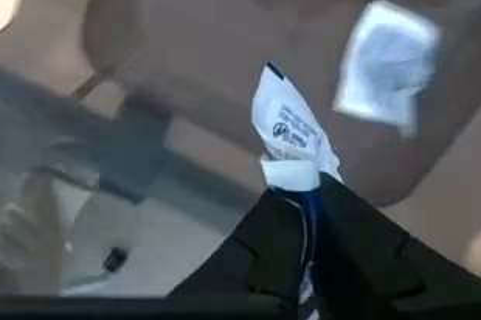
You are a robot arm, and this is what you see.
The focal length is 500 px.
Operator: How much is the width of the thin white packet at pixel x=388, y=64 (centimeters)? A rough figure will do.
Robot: 4 cm, roughly.
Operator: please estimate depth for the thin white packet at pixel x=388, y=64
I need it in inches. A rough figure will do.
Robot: The camera is 8 in from the thin white packet at pixel x=388, y=64.
